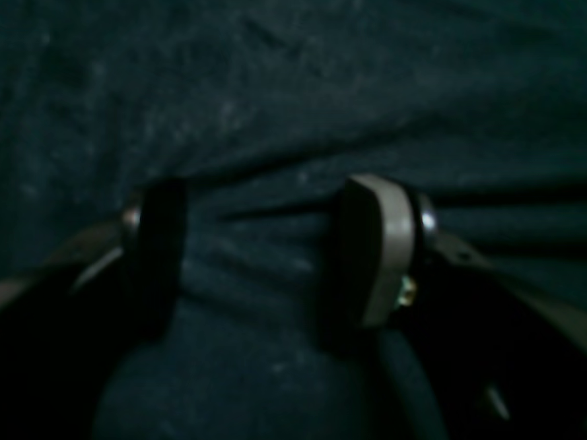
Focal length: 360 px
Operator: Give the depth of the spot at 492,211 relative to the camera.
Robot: 11.6cm
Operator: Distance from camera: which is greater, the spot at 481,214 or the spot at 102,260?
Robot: The spot at 481,214
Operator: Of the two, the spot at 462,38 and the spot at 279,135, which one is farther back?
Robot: The spot at 462,38
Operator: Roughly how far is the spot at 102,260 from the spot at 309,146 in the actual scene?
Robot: 6.7cm
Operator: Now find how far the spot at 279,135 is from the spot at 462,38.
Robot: 8.6cm
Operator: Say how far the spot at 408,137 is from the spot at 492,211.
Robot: 3.5cm
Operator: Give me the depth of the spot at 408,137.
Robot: 11.7cm
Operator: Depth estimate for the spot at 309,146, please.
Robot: 11.2cm
